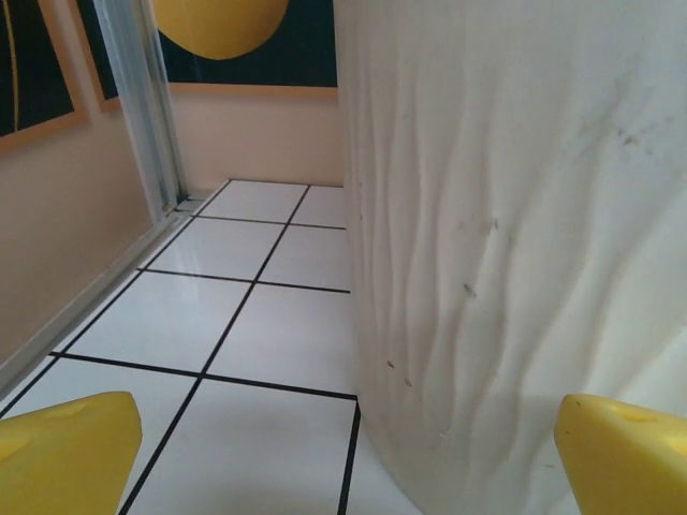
Figure out whether the surface at (141, 470) or the surface at (595, 57) is nearer the camera.
Answer:
surface at (595, 57)
which is deeper the surface at (593, 98) or the surface at (507, 446)
Answer:
surface at (507, 446)
From the viewpoint of this shot, is the surface at (214, 309) under 60 centimeters away? (Y/N)
Answer:
Y
Quick one: depth of the surface at (367, 266) (centimetres)? Roughly is fine. Digits only.
Answer:
16
The surface at (441, 353) — depth (centimetres)? Roughly is fine. Digits only.
Answer:
13
Length of the straight line joining the surface at (441, 353) and the surface at (593, 98) (centimetres)? Roughly is fine. Digits only.
Answer:
8
